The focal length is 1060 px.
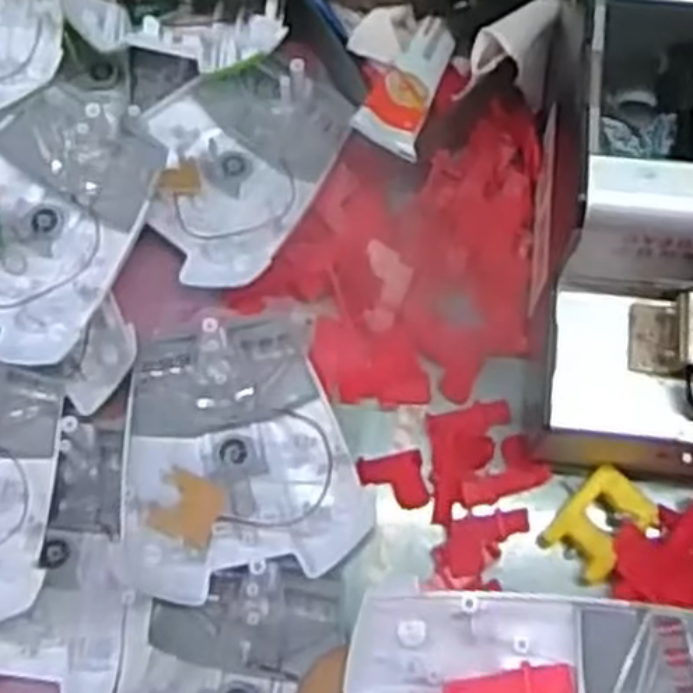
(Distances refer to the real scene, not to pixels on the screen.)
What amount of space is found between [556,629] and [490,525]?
0.122 m

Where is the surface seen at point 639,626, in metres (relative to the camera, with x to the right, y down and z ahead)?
(0.085, 0.080, 0.317)

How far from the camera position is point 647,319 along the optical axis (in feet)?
1.271

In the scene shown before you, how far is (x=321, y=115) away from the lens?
480mm

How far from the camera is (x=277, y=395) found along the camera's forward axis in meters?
0.460

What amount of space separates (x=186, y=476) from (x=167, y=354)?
0.056 meters

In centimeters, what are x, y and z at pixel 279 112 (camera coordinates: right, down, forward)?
(-3.1, -10.8, 48.5)

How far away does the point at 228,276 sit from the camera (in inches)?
18.03

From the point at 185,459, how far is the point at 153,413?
0.024 metres

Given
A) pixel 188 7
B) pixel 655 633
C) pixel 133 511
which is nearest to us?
pixel 655 633

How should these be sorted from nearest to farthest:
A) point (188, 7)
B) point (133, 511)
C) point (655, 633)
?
1. point (655, 633)
2. point (133, 511)
3. point (188, 7)

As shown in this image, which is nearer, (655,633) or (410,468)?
(655,633)

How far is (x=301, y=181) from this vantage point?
0.473 m

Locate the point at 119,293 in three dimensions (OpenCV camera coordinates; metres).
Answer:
(-0.100, -0.024, 0.475)

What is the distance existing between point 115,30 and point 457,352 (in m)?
0.210

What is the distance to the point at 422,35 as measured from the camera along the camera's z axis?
460 mm

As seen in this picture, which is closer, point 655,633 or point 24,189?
point 655,633

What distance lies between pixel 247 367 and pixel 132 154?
104 mm

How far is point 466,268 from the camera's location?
470mm

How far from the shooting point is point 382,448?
46.2cm

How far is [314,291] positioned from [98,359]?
97 millimetres

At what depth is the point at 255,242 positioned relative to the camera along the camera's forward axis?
0.468 metres

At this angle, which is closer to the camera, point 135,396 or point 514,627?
point 514,627
